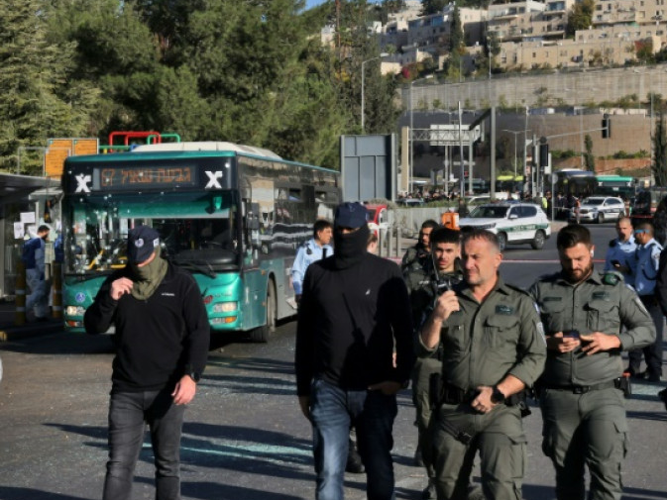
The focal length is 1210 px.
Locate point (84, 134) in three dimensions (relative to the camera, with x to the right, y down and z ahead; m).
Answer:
(-8.92, -4.16, 43.09)

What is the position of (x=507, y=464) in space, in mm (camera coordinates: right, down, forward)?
(794, 980, 5542)

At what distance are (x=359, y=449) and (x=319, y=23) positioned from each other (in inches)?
1495

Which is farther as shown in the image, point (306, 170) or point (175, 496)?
point (306, 170)

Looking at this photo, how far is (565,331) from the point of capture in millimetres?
6380

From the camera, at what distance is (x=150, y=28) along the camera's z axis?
1688 inches

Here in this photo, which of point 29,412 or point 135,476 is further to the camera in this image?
point 29,412

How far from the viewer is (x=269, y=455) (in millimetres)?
9373

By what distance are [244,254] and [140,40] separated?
25301mm

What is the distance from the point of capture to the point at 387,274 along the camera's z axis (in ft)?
20.0

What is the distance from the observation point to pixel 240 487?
8.22 meters

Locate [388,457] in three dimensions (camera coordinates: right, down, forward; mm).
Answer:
(272, 1041, 6058)

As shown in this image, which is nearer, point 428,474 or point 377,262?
point 377,262

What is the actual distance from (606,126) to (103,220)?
2056 inches

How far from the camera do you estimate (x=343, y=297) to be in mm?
6021

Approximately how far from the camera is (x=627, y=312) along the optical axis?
649cm

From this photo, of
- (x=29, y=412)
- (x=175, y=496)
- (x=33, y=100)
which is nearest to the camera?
(x=175, y=496)

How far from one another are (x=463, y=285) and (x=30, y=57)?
125 feet

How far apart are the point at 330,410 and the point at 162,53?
1483 inches

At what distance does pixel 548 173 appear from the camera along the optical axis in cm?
7897

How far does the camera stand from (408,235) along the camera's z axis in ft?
189

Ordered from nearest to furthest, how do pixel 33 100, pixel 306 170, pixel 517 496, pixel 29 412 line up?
pixel 517 496 → pixel 29 412 → pixel 306 170 → pixel 33 100

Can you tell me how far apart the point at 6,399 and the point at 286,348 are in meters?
5.47
